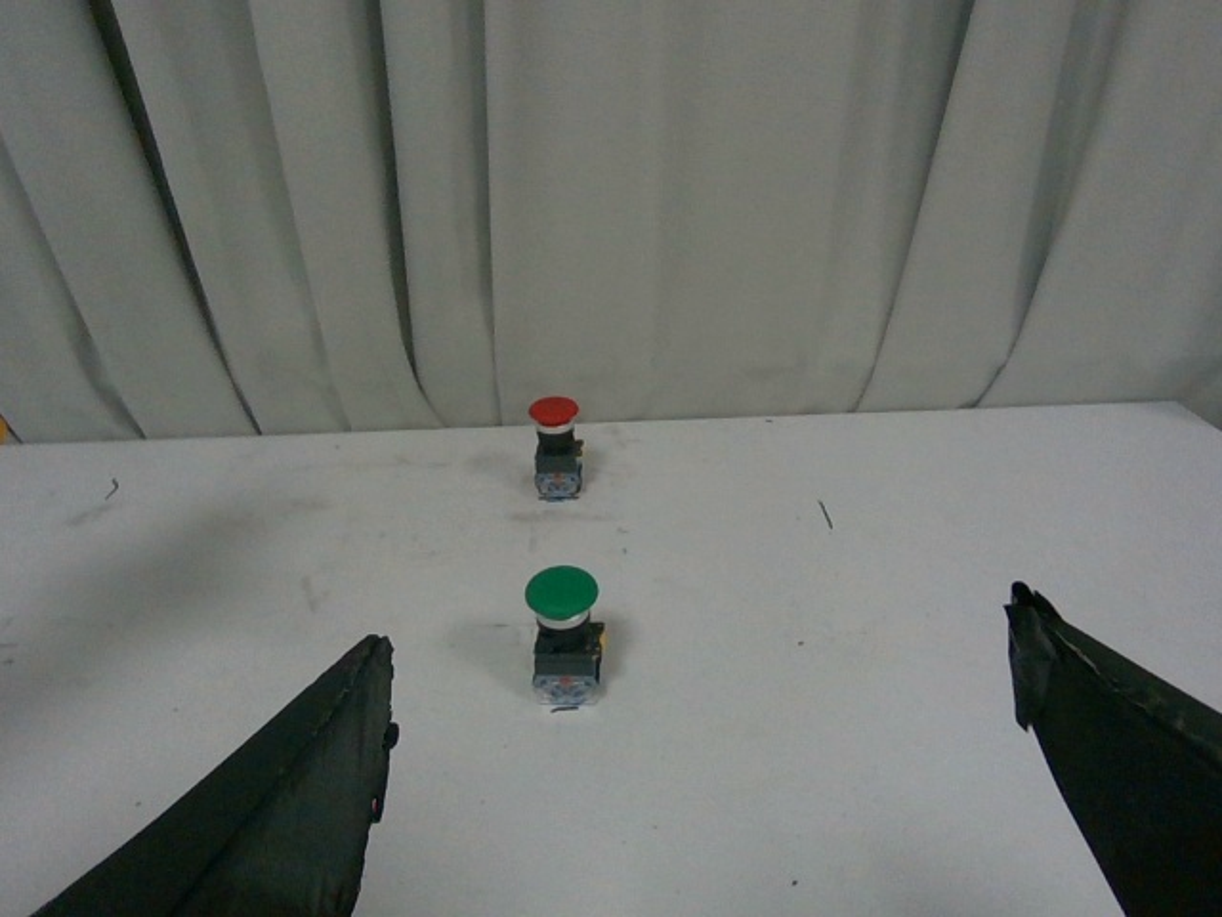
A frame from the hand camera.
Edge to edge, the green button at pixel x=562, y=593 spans 3.6 cm.
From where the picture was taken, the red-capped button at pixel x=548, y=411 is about 57.8 cm away.
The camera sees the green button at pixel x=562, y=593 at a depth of 39.2 cm.
